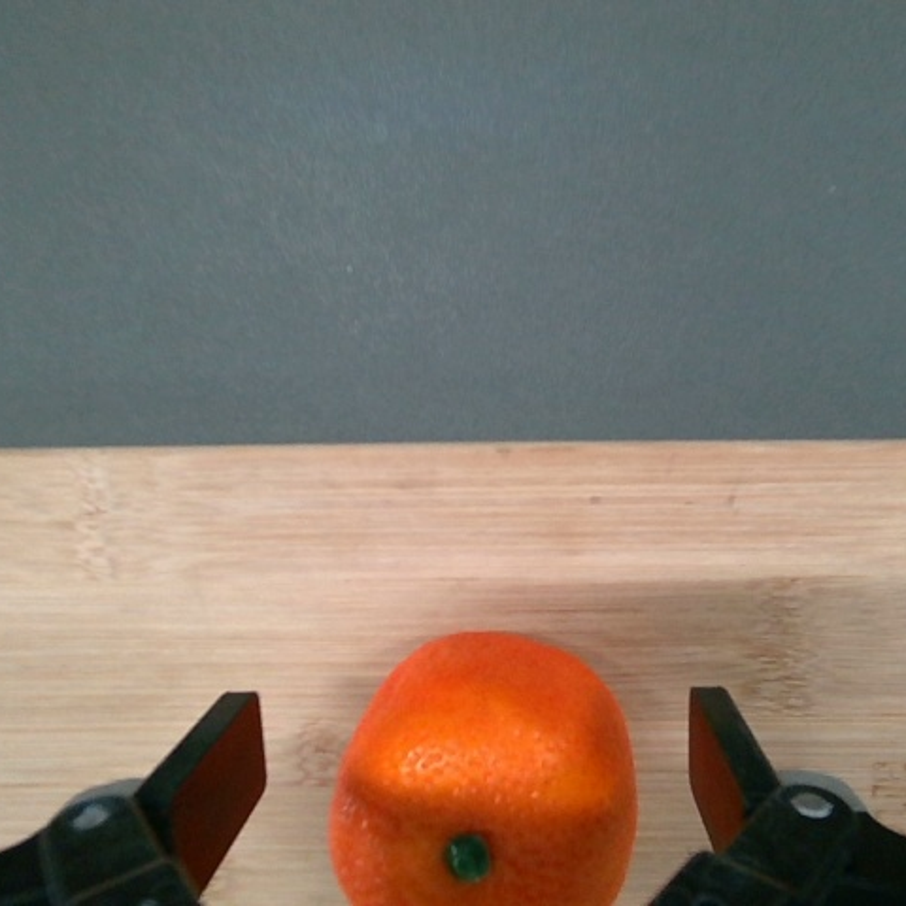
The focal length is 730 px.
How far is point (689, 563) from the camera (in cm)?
19.2
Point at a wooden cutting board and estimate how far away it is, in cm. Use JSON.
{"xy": [100, 589], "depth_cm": 19.7}
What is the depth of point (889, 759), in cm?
19.3
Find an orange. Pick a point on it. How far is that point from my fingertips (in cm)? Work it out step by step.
Where the fingertips would meet: at (478, 737), depth ~ 16.4 cm
Orange: at (487, 782), depth ~ 13.7 cm
Ahead = object depth - fingertip depth = 13.7 - 16.4 = -2.7 cm
Right of the fingertips ~ 0.3 cm
Down from the fingertips ~ -0.2 cm
Straight-line distance = sqrt(ahead**2 + right**2 + down**2) = sqrt((-2.7)**2 + 0.3**2 + (-0.2)**2) = 2.7 cm
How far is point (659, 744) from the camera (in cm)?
19.5
